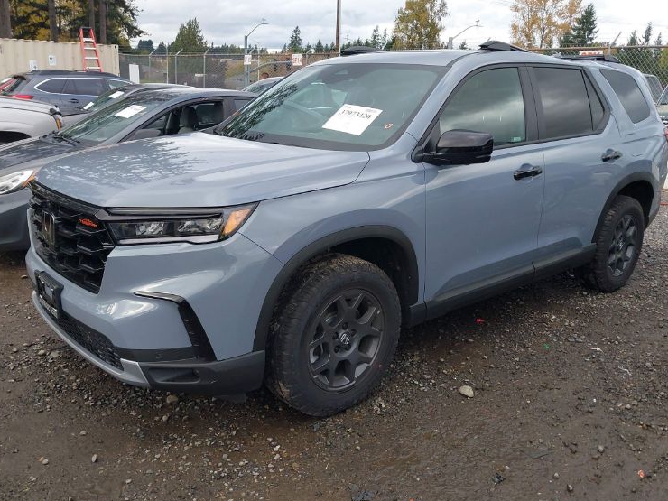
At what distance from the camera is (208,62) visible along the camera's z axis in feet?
91.0

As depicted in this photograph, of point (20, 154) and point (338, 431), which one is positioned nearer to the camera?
point (338, 431)

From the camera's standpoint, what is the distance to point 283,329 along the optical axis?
271 centimetres

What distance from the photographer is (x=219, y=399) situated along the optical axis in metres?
3.27

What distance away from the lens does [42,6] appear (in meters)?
41.7

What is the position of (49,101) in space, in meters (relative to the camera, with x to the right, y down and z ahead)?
(-6.20, -3.24, 13.03)

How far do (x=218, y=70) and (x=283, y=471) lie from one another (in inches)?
1089

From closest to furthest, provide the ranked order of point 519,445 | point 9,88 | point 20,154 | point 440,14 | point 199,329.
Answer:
point 199,329, point 519,445, point 20,154, point 9,88, point 440,14

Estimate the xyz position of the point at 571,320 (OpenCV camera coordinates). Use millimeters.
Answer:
(1781, 520, 4447)

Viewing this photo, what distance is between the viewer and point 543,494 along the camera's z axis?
2.60 m

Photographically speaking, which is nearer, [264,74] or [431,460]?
[431,460]

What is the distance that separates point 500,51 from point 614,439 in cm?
249

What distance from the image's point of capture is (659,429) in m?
3.09

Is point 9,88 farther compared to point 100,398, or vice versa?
point 9,88

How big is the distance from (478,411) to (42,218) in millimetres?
2490

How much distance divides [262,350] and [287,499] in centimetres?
63

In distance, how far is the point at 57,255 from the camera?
2.89 metres

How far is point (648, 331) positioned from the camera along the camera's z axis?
429 cm

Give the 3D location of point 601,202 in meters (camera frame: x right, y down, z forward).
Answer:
(2.00, -0.36, 4.41)

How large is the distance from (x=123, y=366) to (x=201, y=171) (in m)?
0.92

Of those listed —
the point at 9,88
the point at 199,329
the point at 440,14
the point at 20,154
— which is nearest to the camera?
the point at 199,329

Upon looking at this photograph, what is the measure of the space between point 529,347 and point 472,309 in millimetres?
690

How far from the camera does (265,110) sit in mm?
3915
